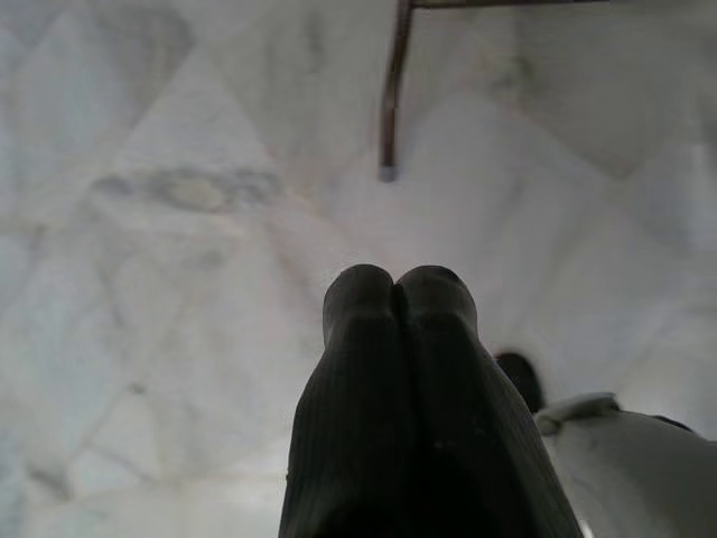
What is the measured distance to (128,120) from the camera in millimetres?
846

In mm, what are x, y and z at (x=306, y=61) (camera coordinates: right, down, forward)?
(-87, -336, 747)

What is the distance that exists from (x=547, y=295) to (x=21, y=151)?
0.99 metres

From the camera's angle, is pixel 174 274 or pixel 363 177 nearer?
pixel 363 177

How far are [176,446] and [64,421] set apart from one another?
24.4 centimetres

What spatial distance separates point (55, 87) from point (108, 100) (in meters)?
0.13

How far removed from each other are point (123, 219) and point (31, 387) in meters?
0.35

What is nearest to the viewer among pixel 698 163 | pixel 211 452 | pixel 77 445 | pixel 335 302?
pixel 335 302

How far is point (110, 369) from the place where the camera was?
2.624ft

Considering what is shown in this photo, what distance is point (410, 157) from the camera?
663 millimetres

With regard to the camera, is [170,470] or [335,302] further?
[170,470]

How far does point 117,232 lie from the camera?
828 mm

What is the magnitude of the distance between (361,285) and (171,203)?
30.93 inches

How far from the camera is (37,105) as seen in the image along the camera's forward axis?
35.62 inches

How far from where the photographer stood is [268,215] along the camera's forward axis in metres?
0.72

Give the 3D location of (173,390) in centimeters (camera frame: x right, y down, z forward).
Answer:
(-30.4, 19.8, 75.1)

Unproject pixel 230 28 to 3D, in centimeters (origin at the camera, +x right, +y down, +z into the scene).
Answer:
(-23.0, -42.4, 81.3)

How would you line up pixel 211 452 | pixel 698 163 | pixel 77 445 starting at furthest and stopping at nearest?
pixel 77 445 → pixel 211 452 → pixel 698 163

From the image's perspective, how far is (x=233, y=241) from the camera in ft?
2.43

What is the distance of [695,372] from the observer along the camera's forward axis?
0.55 metres

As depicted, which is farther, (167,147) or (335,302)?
(167,147)

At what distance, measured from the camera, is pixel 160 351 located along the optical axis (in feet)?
2.52

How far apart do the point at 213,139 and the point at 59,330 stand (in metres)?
0.45
